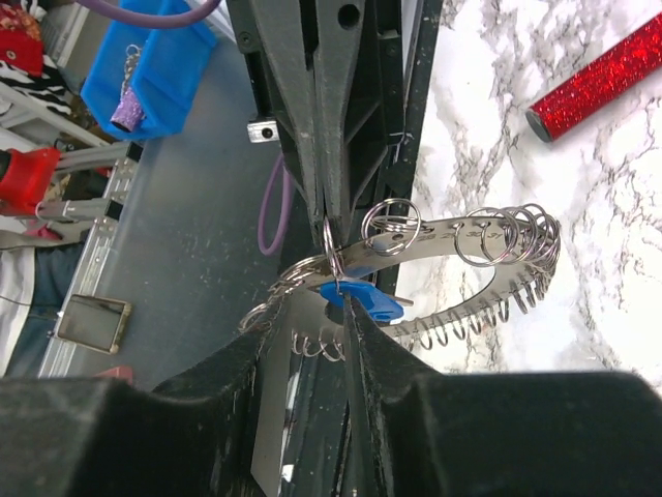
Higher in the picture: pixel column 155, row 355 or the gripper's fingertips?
The gripper's fingertips.
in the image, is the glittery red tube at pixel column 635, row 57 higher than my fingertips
Yes.
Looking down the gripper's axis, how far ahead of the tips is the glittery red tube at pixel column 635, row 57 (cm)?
26.1 centimeters.
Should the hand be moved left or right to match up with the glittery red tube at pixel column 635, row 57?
Right.
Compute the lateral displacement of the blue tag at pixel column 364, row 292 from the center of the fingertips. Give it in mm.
18 millimeters to the right.
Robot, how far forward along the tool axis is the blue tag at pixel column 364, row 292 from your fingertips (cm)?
0.7 centimeters.
